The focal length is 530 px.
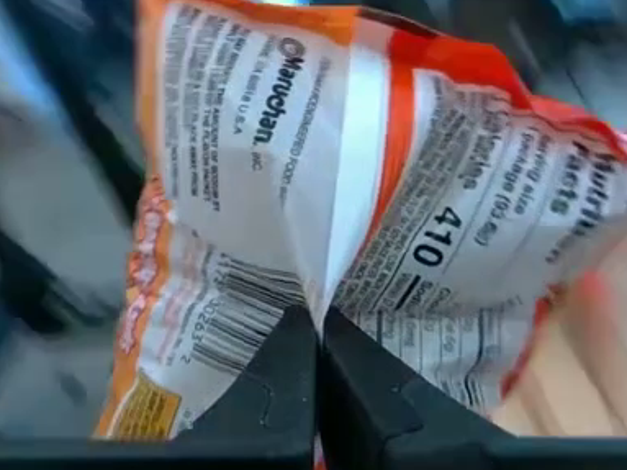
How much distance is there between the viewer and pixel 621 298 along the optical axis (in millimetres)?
577

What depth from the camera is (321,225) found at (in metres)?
0.108

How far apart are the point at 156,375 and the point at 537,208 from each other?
3.74 inches

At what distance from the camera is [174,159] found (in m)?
0.116

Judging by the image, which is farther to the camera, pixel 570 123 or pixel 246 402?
pixel 570 123

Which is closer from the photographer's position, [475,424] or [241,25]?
[475,424]

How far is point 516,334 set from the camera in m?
0.139

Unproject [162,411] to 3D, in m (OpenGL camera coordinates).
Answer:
(-0.034, -0.039, -0.115)

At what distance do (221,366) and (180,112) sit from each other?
56mm

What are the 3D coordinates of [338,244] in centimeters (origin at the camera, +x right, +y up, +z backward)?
(0.5, -0.2, -10.7)

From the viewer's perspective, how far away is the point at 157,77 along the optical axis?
11.5 cm

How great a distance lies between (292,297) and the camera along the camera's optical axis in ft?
0.383

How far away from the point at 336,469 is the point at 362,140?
63 mm

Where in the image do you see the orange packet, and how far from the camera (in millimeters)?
(352, 218), 109 millimeters

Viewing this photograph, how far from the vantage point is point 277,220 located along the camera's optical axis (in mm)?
112

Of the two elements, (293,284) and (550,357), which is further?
(550,357)

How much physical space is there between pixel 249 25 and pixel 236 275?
54 millimetres

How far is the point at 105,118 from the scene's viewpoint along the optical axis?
0.619 meters
